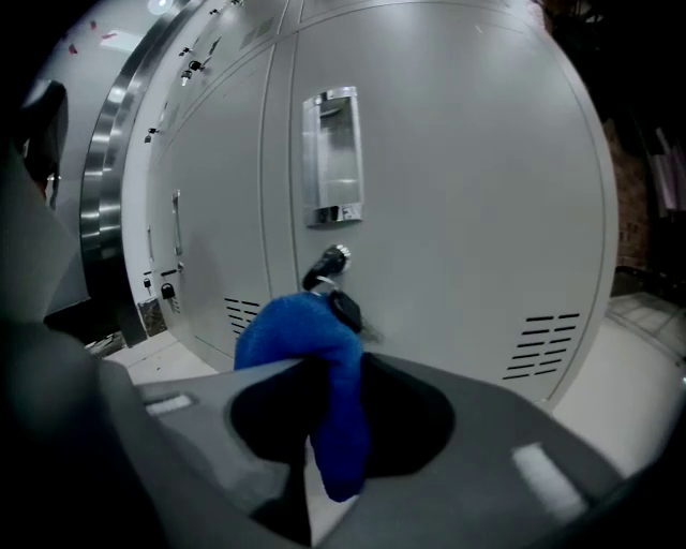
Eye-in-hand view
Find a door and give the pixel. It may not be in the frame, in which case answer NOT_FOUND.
[461, 194]

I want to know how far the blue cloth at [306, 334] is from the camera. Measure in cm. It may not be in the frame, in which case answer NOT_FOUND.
About 8.3 cm

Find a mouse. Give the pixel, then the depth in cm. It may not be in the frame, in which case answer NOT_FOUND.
NOT_FOUND

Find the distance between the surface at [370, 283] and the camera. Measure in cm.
About 11.0 cm

